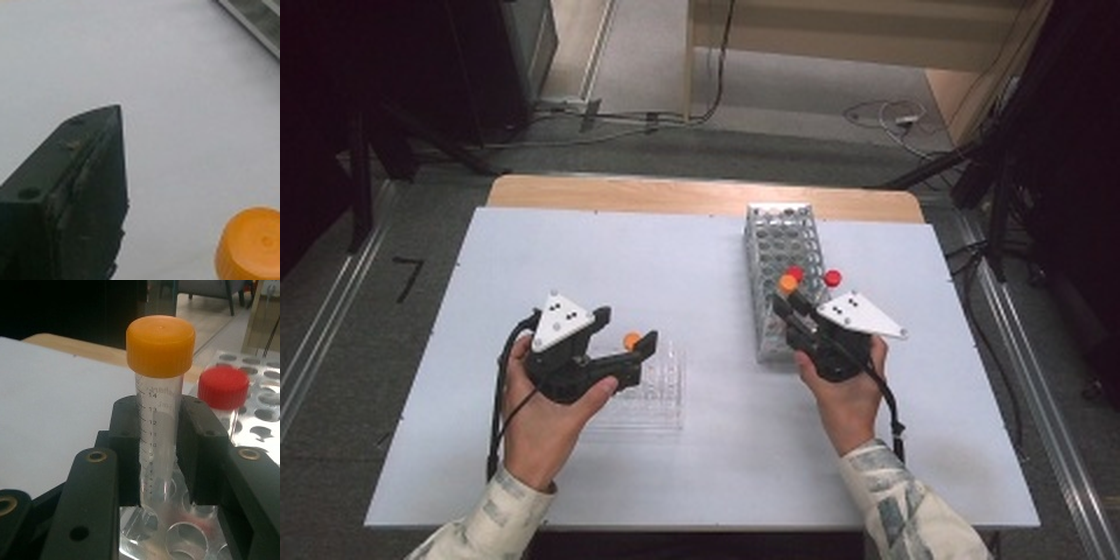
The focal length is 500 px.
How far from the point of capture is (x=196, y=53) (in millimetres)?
363

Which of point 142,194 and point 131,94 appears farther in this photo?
point 131,94

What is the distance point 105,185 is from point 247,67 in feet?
0.94

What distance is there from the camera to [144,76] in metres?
0.34

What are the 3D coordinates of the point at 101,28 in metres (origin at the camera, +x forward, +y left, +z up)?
(0.378, 0.027, 0.083)

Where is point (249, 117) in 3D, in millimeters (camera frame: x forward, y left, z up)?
(318, -72, 15)

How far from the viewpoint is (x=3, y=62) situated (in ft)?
1.13

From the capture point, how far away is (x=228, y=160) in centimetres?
29.2

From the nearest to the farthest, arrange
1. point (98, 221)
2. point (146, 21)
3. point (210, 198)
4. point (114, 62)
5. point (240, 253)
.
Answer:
point (98, 221) → point (240, 253) → point (210, 198) → point (114, 62) → point (146, 21)

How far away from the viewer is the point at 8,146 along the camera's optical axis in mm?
293

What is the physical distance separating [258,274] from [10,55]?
0.28 meters

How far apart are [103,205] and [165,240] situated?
17.1cm

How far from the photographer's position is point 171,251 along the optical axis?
0.818 feet

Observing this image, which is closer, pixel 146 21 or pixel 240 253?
pixel 240 253

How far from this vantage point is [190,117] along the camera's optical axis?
31.6 centimetres

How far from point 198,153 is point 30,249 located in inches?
9.06

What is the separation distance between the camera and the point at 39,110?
31.5 centimetres

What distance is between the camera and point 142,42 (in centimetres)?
37.0

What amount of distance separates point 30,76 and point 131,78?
0.208 feet

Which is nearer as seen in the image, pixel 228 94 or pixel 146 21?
pixel 228 94

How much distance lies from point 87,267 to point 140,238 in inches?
6.94

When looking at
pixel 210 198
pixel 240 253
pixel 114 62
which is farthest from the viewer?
pixel 114 62

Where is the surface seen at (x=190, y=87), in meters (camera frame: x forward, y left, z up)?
(0.336, -0.035, 0.036)
